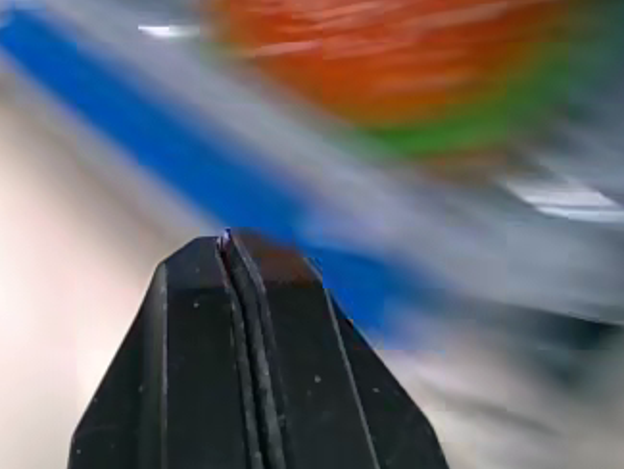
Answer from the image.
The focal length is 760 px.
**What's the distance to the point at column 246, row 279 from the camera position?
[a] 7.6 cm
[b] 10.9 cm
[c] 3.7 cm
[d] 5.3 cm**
a

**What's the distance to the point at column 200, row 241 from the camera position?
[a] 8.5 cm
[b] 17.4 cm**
a

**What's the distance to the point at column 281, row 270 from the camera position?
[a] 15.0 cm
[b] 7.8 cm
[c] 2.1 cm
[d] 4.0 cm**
b

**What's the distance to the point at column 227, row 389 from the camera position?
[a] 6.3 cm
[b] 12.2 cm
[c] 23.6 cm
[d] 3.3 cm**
a

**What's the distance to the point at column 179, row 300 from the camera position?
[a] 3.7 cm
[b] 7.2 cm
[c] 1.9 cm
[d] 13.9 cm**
b

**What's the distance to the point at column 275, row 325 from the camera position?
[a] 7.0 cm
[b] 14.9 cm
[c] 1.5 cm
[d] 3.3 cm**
a

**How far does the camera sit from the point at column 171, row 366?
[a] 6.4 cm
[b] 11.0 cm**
a

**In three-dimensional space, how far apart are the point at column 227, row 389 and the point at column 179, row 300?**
1.2 cm

